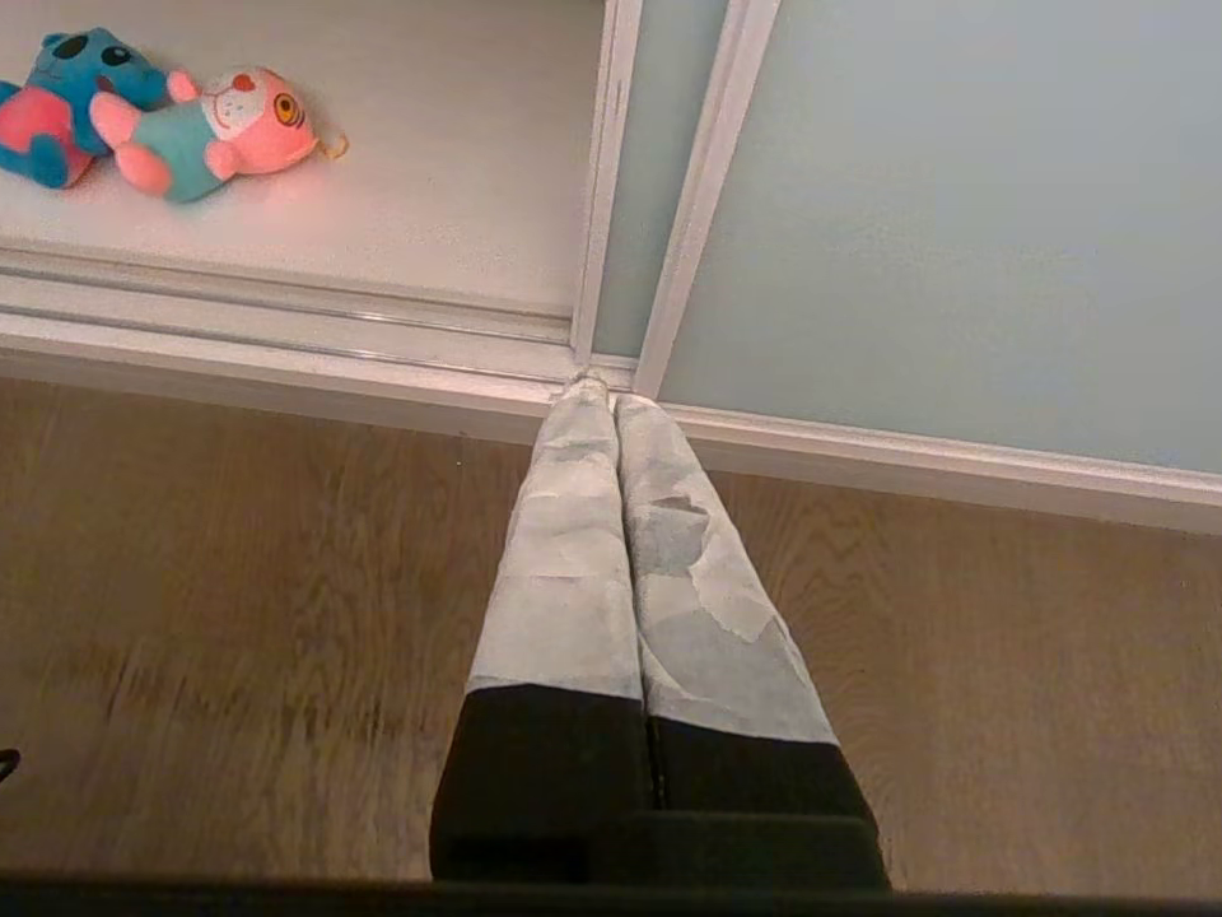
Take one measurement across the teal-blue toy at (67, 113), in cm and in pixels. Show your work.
Actual span: about 9.8 cm
Edge pixels: (31, 71), (102, 154)
Span in the image = sqrt((102 - 31)^2 + (154 - 71)^2) = 109 px
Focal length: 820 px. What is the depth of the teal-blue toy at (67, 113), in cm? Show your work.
Distance from the camera = focal length * actual span / span in the image = 820 * 9.8 / 109 = 73.7 cm
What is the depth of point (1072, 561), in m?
0.79
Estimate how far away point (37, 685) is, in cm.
68.9
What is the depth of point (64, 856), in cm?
60.6
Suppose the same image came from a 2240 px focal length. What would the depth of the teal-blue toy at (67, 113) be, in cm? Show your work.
Distance from the camera = focal length * actual span / span in the image = 2240 * 9.8 / 109 = 201.4 cm
